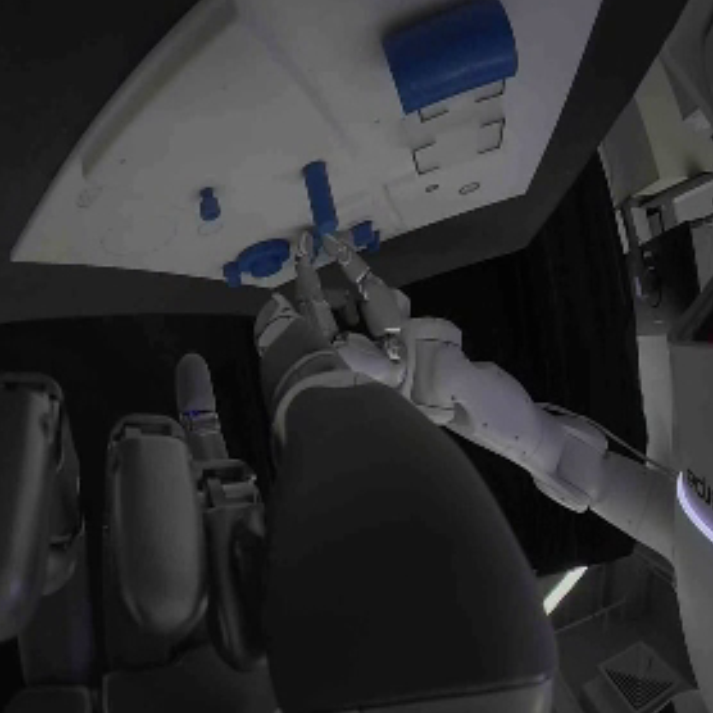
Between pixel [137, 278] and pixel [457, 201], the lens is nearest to pixel [137, 278].
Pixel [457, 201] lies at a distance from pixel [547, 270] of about 121.5 centimeters.
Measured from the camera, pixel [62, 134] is 12.3 centimeters away.
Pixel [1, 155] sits 10.5 centimeters from the camera.
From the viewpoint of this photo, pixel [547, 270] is 137.1 centimeters away.
